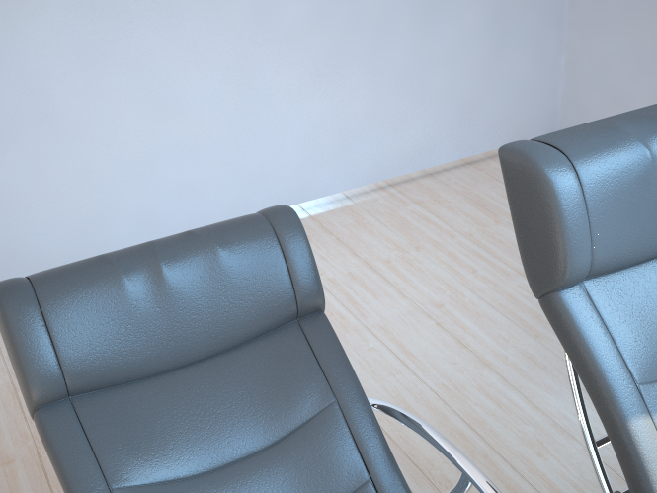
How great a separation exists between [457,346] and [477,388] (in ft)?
0.85

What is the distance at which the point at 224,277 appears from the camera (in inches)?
83.1

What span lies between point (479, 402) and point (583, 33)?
2432 mm

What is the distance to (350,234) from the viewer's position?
4.09 metres

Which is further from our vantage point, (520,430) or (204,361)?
(520,430)

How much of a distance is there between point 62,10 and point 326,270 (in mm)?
1484

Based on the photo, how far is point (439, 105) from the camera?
4.47 meters

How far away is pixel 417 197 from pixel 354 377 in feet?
7.87

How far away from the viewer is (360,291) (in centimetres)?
365

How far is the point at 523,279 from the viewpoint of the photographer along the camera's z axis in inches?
144

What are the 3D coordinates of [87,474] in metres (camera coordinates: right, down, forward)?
(-0.50, 0.47, 1.86)

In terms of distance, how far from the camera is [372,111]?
4291 mm

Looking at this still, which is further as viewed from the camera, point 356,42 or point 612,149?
point 356,42

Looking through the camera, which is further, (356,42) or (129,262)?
(356,42)

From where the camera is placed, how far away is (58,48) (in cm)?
349

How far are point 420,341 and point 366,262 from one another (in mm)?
643

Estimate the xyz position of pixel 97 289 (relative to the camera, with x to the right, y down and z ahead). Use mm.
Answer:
(-517, 97, 2004)

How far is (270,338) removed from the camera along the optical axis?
2158 mm

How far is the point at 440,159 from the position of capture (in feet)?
15.2

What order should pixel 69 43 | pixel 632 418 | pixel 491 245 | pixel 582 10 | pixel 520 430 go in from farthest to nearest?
pixel 582 10 > pixel 491 245 > pixel 69 43 > pixel 520 430 > pixel 632 418

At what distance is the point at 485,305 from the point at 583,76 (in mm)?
1784

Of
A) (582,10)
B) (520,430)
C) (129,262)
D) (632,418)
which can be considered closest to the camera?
(632,418)

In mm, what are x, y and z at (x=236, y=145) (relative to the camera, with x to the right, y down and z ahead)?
(-417, -460, 4022)
